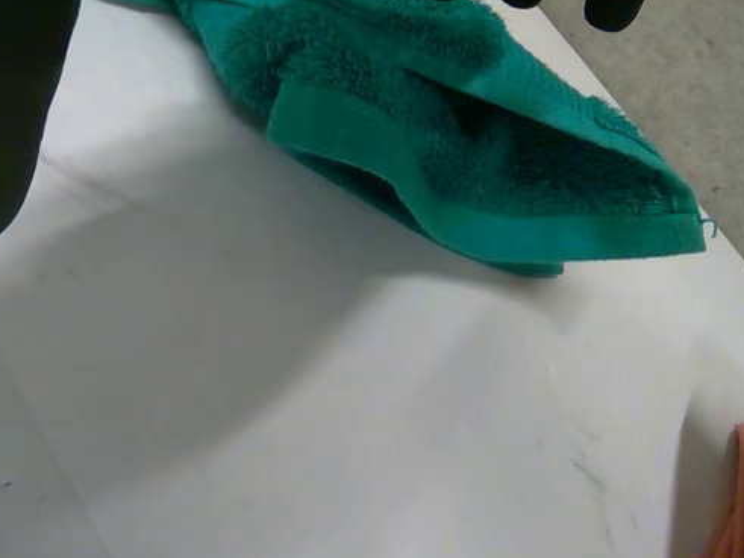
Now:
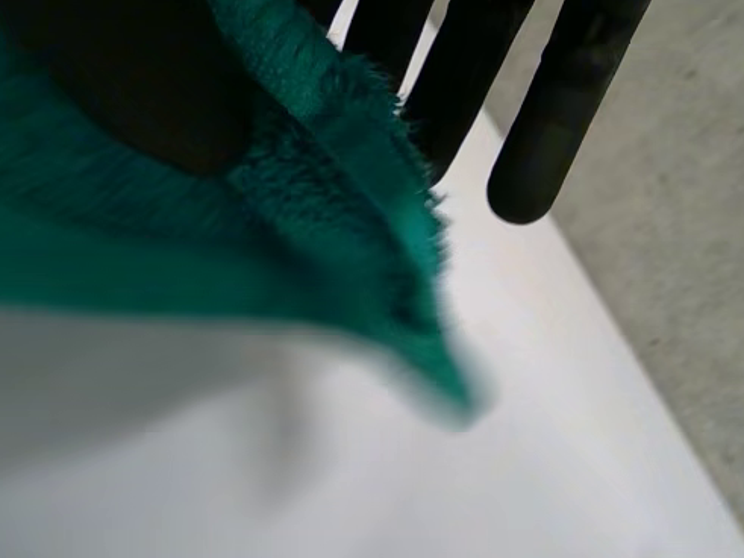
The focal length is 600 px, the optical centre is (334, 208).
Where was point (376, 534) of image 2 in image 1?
[493, 305]
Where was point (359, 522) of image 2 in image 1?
[482, 298]
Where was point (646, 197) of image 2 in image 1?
[696, 61]
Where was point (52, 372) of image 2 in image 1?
[299, 215]
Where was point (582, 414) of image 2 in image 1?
hidden
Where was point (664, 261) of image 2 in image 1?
[718, 116]
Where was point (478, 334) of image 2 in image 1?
hidden
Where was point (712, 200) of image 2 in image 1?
out of view
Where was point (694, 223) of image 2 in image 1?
out of view
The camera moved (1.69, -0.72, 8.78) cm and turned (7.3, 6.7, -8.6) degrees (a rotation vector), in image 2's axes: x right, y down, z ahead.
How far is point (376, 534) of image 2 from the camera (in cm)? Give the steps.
Match in image 1: (493, 305)
Lens distortion: small
With the camera's turn undone = (493, 305) rotated by (-7.3, -6.7, 8.6) degrees = (402, 400)
Disparity in y = 400 - 534 = -134 px
Pixels from centre = 400 - 208 = 192 px
Depth = (focal length * move down - pixels from centre * move ahead) / disparity = (600 * (-0.72) - 192 * 8.78) / (-134) = (-432 - 1685.76) / (-134) = -2117.76 / (-134) = 15.8 cm
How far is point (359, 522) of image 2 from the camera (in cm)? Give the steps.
Match in image 1: (482, 298)
Lens distortion: small
With the camera's turn undone = (482, 298) rotated by (-7.3, -6.7, 8.6) degrees = (392, 392)
Disparity in y = 392 - 522 = -130 px
Pixels from centre = 392 - 208 = 184 px
Depth = (focal length * move down - pixels from centre * move ahead) / disparity = (600 * (-0.72) - 184 * 8.78) / (-130) = (-432 - 1615.52) / (-130) = -2047.52 / (-130) = 15.8 cm
